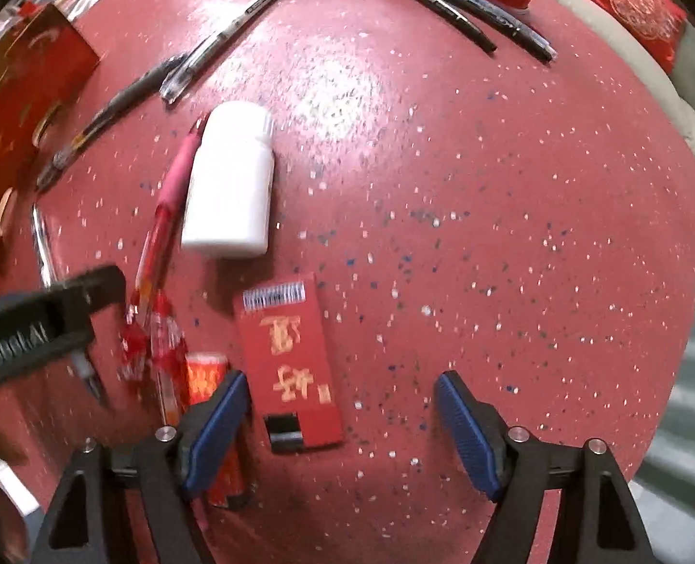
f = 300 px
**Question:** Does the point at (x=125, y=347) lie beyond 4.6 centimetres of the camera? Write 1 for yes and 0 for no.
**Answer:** 1

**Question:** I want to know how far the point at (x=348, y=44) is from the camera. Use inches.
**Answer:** Around 4.8 inches.

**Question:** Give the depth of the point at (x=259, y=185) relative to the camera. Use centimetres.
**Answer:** I'd say 9.4 centimetres.

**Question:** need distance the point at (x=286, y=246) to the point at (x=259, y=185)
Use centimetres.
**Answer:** Straight line: 2.8 centimetres.

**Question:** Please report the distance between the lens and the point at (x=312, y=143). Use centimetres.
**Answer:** It's about 11.7 centimetres away.

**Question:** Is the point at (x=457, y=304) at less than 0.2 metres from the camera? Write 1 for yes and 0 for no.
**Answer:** 1

